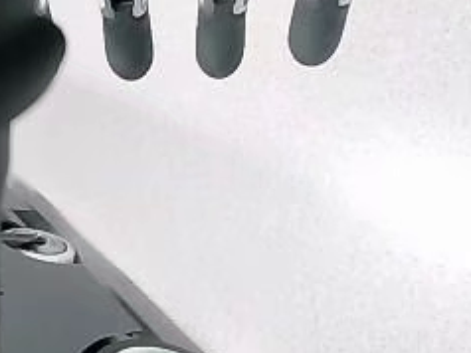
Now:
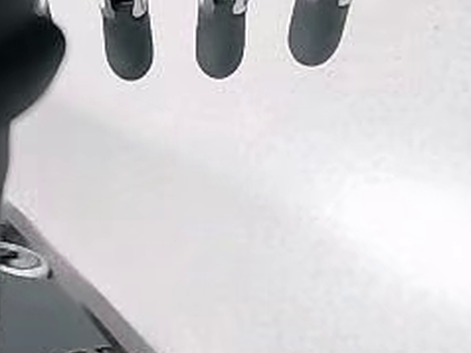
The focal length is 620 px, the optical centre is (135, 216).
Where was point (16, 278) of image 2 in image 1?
[43, 264]
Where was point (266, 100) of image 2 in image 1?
[296, 79]
